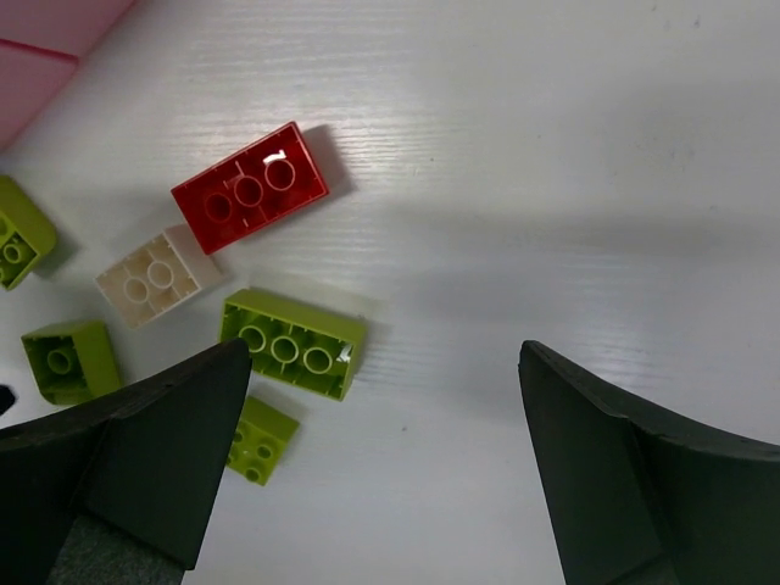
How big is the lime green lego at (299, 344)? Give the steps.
Actual size ~ 6.5 cm
Endpoints: (222, 321), (357, 362)
Size in pixels = sqrt((357 - 222)**2 + (362 - 321)**2) = 141 px
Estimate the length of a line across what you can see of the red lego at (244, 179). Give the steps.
Actual size ~ 3.1 cm
Endpoints: (232, 155), (268, 223)
Size in pixels = sqrt((268 - 232)**2 + (223 - 155)**2) = 77 px
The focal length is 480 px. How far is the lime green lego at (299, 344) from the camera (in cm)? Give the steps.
Distance = focal length * actual size / size in pixels = 480 * 6.5 / 141 = 22.1 cm
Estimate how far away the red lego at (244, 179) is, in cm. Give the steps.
Distance = focal length * actual size / size in pixels = 480 * 3.1 / 77 = 19.3 cm
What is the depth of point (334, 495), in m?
0.261
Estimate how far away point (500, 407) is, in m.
0.231
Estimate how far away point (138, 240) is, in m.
0.237
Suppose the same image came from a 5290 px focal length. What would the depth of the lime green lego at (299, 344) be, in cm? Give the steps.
Distance = focal length * actual size / size in pixels = 5290 * 6.5 / 141 = 243.9 cm
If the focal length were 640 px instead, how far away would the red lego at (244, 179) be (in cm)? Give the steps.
Distance = focal length * actual size / size in pixels = 640 * 3.1 / 77 = 25.8 cm
